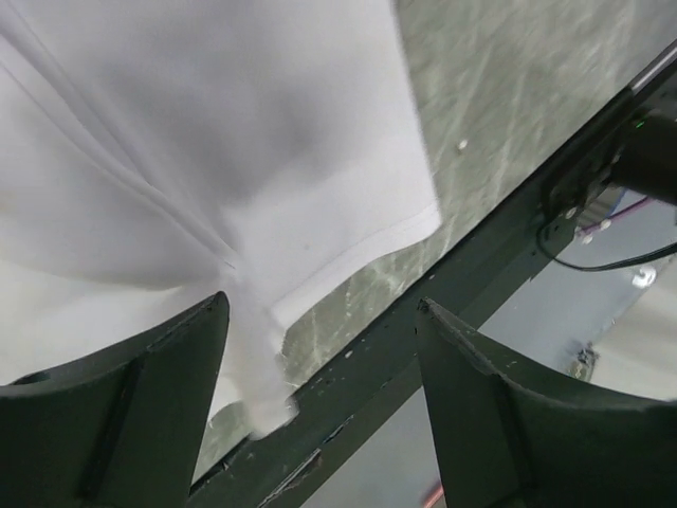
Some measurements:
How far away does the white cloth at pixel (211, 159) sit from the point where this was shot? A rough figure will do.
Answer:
0.16 meters
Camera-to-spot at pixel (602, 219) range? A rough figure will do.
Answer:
0.42 meters
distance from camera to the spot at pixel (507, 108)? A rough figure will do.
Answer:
0.25 meters
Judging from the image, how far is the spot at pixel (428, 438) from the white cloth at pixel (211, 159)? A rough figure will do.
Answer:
0.41 meters
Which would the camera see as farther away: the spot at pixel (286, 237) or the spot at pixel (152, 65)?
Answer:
the spot at pixel (286, 237)
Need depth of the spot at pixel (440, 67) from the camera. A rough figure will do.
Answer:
0.20 meters
